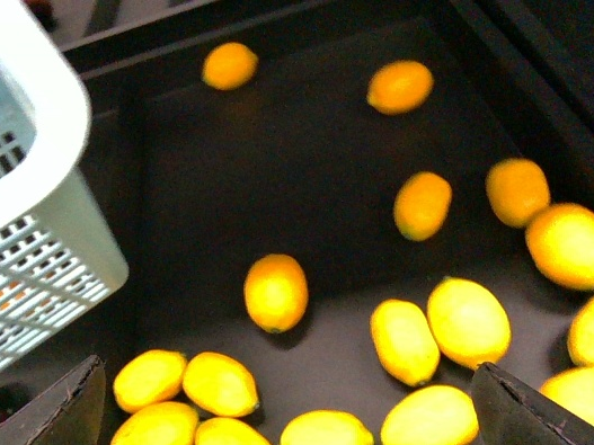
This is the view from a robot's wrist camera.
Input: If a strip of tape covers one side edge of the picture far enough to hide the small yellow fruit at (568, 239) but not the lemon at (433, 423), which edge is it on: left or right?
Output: right
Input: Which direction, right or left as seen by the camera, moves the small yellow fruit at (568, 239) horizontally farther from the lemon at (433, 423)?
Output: right
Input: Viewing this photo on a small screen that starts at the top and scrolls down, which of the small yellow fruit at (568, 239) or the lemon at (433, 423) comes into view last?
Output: the lemon
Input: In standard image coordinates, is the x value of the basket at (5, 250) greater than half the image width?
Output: no
